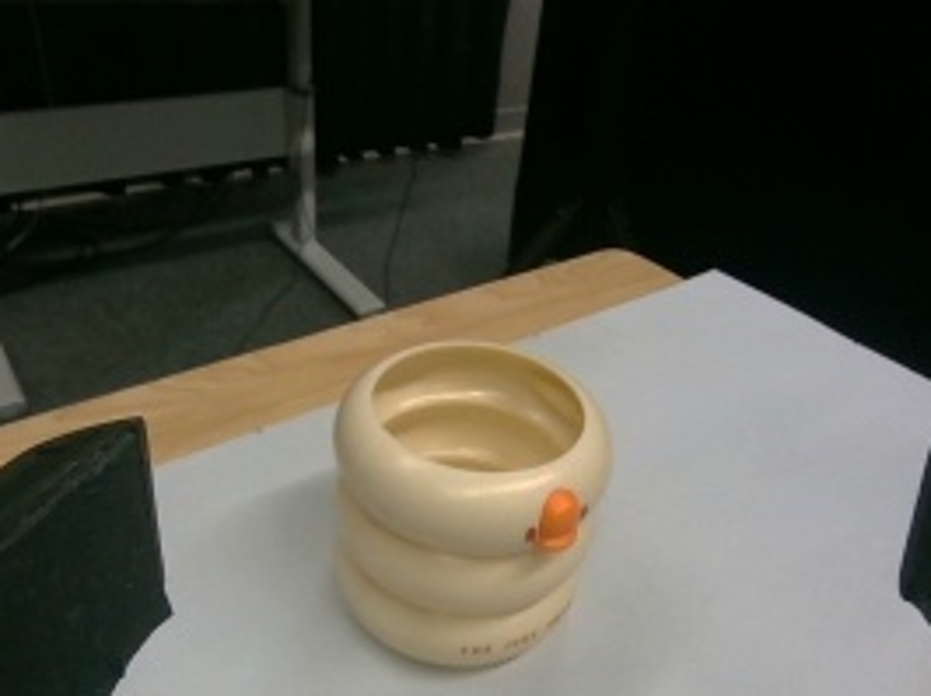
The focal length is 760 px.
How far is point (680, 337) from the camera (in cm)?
52.6
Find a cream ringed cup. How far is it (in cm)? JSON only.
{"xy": [474, 501], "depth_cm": 24.8}
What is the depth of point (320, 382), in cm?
48.0
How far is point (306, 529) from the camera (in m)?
0.35
